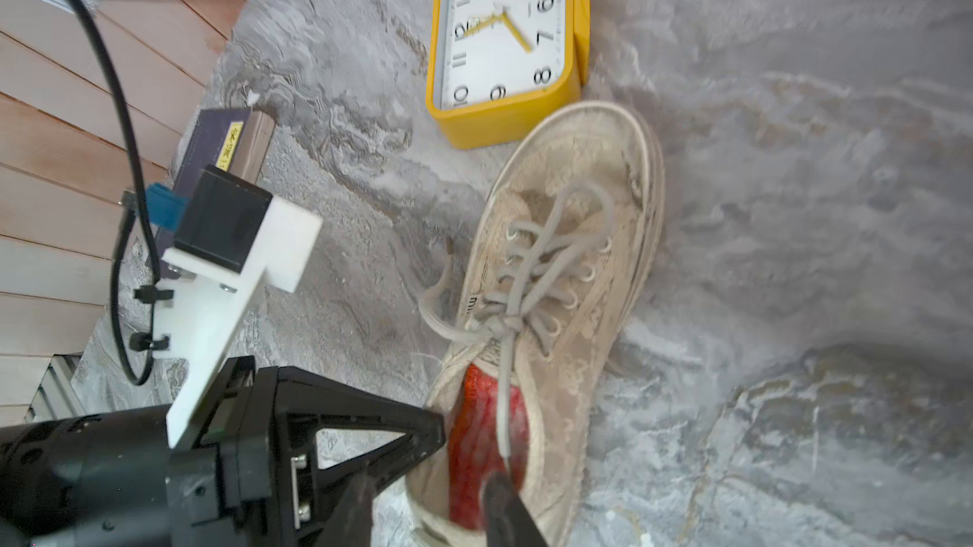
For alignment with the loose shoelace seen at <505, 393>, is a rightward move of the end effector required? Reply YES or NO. YES.
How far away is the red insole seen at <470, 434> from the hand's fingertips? 9.0 cm.
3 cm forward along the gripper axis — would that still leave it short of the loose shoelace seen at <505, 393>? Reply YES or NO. YES.
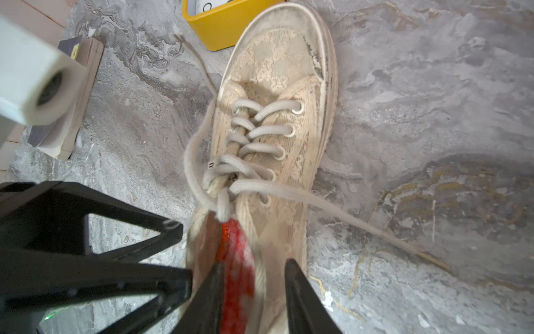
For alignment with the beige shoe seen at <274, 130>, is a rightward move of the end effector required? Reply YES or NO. YES.
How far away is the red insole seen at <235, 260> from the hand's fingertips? 1.4 cm.
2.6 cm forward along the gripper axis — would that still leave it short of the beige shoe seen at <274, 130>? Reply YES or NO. YES.
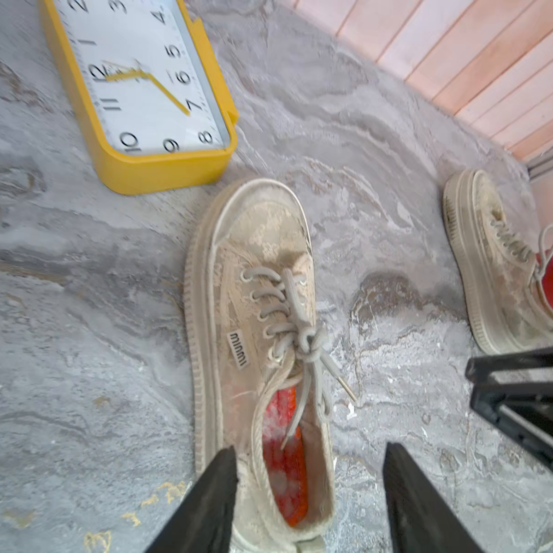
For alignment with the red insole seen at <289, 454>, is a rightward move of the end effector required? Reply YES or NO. NO.
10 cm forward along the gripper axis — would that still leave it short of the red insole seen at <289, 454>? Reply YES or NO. NO.
